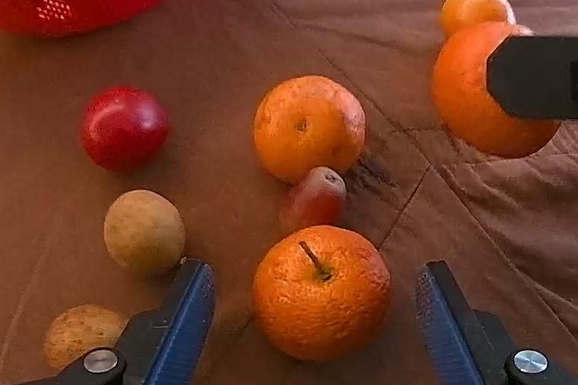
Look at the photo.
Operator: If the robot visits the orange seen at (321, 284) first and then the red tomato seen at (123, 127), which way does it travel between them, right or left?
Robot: Left.
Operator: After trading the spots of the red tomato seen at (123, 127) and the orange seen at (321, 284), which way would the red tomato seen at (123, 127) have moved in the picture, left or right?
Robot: Right.
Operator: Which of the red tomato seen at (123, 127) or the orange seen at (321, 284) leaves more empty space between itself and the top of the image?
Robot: The orange.
